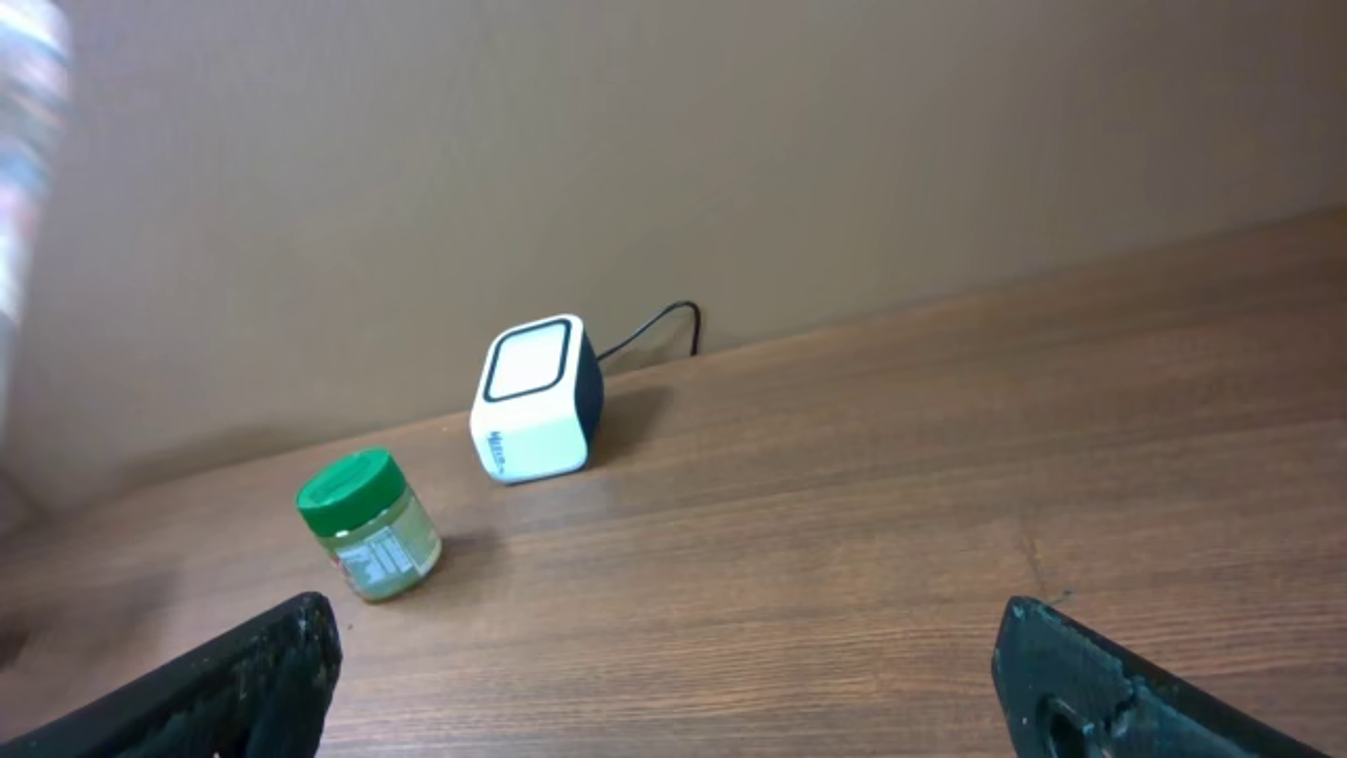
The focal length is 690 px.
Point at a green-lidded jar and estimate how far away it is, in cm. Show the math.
Position in the image: (363, 512)
Edges: (332, 463), (409, 586)
Size in pixels = sqrt((409 - 332)^2 + (586 - 463)^2) = 145 px
True size ≈ 9.8 cm
Depth = focal length * true size / size in pixels = 690 * 9.8 / 145 = 46.6 cm
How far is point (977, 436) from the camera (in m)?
0.411
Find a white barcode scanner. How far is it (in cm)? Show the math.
Position in the image: (539, 388)
Edges: (471, 412), (603, 386)
Size in pixels = sqrt((603 - 471)^2 + (412 - 386)^2) = 135 px
True size ≈ 10.7 cm
Depth = focal length * true size / size in pixels = 690 * 10.7 / 135 = 54.7 cm
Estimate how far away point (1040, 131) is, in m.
0.523
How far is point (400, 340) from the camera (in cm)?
69.9
